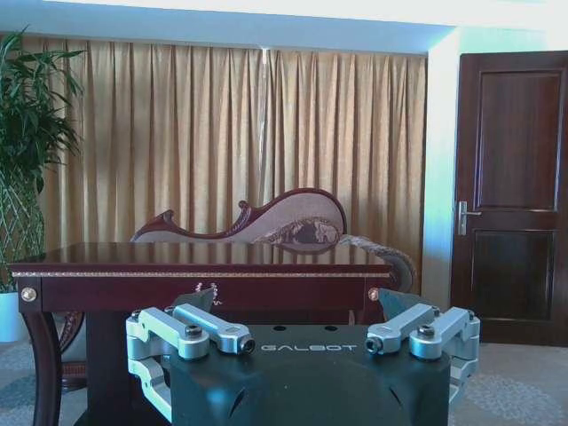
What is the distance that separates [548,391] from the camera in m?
1.820

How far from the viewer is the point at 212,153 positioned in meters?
3.193

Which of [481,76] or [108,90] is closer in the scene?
[481,76]

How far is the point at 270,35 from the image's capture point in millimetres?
2784

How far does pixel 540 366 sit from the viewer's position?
208.0 centimetres

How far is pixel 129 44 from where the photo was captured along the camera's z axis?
3.064m

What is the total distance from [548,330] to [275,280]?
232.7 cm

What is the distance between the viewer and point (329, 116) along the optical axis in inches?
129.44

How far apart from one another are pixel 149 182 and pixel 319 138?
64.17 inches

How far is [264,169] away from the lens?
3.225 meters

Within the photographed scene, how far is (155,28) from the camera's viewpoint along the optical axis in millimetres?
2678

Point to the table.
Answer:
(178, 267)

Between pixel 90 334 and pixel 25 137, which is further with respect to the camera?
pixel 25 137

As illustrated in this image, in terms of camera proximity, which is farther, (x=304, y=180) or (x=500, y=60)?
(x=304, y=180)

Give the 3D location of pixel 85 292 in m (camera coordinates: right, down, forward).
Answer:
(-0.602, 0.239, 1.066)

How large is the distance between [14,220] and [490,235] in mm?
3285

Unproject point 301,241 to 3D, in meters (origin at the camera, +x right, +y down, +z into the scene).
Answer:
(0.145, 0.185, 2.433)

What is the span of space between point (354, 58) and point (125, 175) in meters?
2.391
